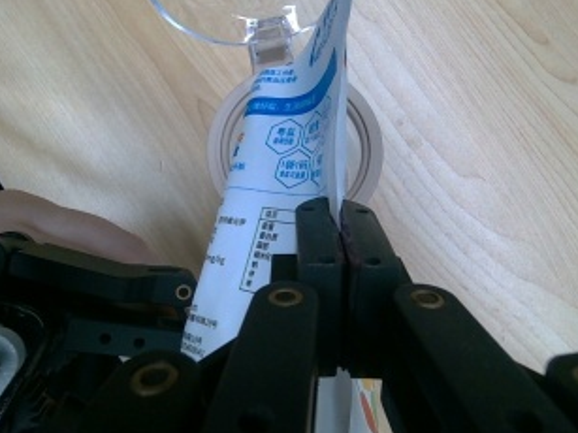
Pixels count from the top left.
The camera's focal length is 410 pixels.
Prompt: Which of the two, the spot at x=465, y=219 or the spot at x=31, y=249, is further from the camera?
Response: the spot at x=465, y=219

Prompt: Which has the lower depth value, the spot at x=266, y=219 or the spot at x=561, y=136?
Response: the spot at x=266, y=219

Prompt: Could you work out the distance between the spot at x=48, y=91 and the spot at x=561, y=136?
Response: 35.3 cm

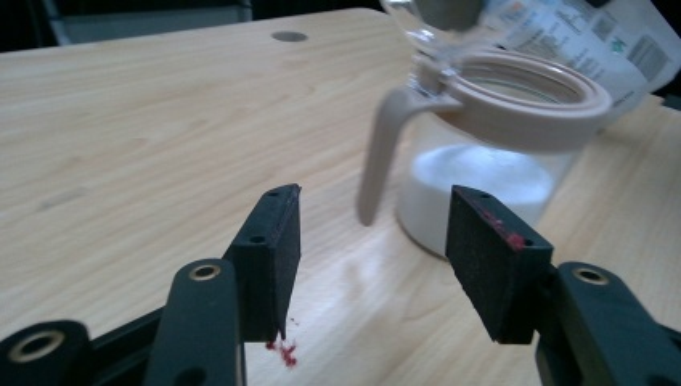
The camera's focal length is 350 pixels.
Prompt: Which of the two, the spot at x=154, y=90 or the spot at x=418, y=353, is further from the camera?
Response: the spot at x=154, y=90

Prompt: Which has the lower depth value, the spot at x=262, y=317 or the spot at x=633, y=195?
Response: the spot at x=262, y=317

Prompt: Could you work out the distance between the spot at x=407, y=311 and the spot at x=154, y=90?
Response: 29.5 cm

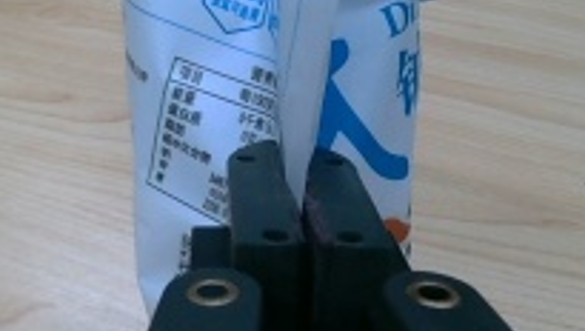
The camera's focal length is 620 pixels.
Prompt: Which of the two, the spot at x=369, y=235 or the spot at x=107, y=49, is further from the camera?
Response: the spot at x=107, y=49

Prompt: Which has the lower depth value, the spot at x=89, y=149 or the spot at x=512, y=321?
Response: the spot at x=512, y=321

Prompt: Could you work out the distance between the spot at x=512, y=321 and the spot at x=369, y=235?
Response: 14.4 cm

